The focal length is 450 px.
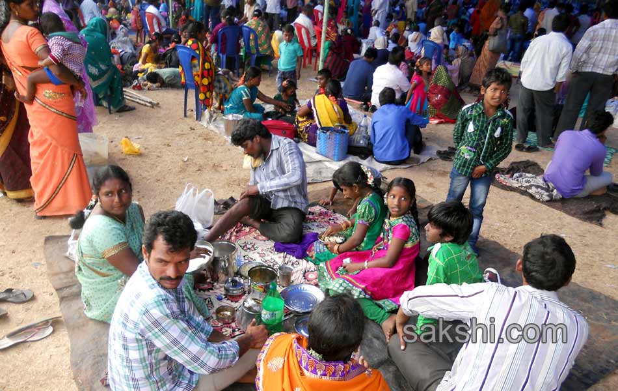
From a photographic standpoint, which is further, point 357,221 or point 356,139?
point 356,139

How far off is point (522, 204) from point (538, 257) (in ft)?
11.8

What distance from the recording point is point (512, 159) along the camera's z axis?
20.5ft

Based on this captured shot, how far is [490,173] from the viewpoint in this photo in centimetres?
371

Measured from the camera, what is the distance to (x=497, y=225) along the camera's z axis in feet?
15.2

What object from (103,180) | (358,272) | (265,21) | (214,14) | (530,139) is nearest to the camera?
(103,180)

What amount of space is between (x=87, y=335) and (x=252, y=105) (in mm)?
4100

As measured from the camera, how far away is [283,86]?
6.86 meters

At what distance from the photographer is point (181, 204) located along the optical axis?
12.1 ft

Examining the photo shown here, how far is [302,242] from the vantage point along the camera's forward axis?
3840 millimetres

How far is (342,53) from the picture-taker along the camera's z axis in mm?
9469

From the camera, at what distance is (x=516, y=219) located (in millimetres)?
4742

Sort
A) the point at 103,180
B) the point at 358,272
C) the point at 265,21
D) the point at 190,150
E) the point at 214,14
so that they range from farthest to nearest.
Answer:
the point at 214,14 > the point at 265,21 > the point at 190,150 > the point at 358,272 > the point at 103,180

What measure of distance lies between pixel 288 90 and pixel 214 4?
546cm

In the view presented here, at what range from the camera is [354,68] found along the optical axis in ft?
26.2

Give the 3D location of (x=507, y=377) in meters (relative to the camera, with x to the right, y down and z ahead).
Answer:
(0.75, 0.69, 1.70)

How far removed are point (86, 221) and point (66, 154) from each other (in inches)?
66.1

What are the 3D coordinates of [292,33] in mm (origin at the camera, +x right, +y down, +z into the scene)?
(-305, -2970, 8211)

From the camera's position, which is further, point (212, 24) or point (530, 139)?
point (212, 24)

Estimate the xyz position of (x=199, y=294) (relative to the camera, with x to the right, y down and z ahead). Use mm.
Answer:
(-775, 702, 3160)

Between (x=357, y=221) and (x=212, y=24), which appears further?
(x=212, y=24)

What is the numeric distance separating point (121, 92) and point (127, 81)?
159cm

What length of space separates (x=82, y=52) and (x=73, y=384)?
8.46ft
